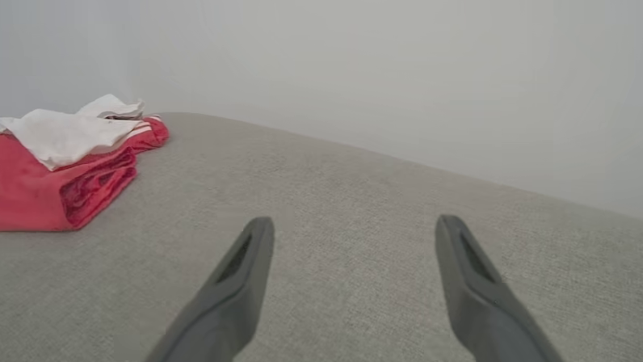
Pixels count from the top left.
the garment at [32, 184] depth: 0.373 metres
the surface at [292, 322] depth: 0.250 metres
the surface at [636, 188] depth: 0.444 metres
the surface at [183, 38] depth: 0.754 metres
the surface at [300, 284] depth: 0.275 metres
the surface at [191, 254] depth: 0.311 metres
